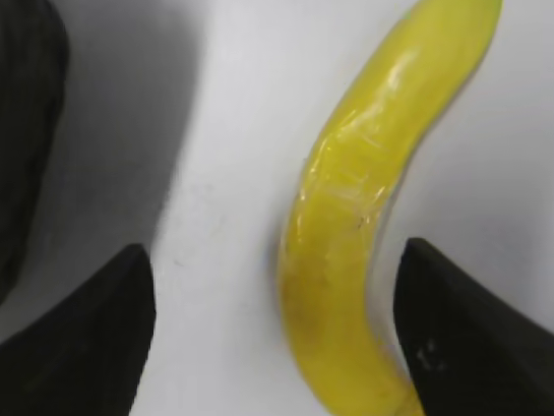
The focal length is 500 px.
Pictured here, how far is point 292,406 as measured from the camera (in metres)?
0.220

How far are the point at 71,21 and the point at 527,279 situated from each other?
210 millimetres

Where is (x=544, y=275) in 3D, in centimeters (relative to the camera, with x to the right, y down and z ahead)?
(10.4, 2.6, 19.6)

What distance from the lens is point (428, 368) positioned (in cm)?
10.4

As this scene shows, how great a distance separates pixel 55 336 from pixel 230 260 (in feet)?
0.431

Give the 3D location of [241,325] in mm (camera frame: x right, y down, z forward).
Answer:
(-15, 50, 216)

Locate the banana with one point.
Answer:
(372, 210)

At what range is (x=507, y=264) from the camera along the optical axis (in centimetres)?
19.7

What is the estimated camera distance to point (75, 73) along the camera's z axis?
20.7cm

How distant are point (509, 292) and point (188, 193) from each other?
13.5cm

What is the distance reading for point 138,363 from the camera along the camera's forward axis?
0.365 ft

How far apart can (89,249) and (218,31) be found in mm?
108

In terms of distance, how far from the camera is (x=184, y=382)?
0.735ft

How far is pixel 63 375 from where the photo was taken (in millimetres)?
75

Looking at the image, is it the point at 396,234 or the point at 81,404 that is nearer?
the point at 81,404

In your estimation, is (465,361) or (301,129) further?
(301,129)

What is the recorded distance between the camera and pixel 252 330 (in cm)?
21.6
